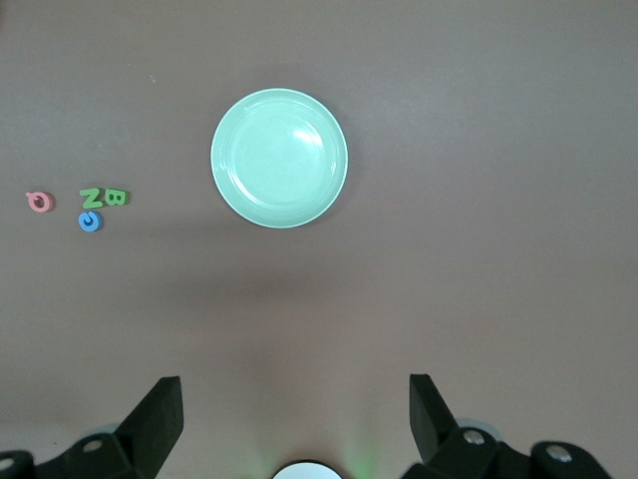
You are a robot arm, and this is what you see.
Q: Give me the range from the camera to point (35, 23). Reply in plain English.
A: Point (35, 23) lies at roughly 549 mm from the camera.
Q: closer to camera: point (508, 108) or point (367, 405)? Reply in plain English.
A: The nearer to the camera, of point (508, 108) and point (367, 405), is point (508, 108).
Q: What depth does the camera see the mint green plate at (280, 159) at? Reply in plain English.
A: The z-distance from the camera to the mint green plate at (280, 159) is 578 mm.
